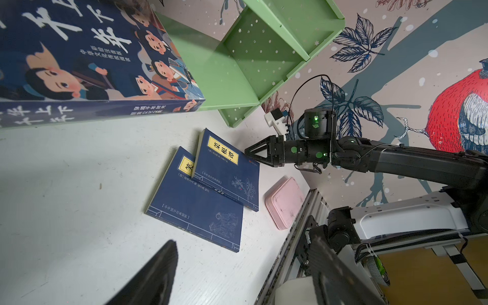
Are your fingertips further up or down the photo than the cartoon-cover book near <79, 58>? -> down
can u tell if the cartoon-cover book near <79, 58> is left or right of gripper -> left
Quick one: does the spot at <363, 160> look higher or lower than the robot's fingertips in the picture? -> higher
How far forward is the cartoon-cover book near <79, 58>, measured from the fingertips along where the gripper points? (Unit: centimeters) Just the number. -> 9.7
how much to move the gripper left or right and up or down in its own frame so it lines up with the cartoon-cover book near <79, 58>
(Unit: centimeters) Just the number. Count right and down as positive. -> [-13.3, -8.7]
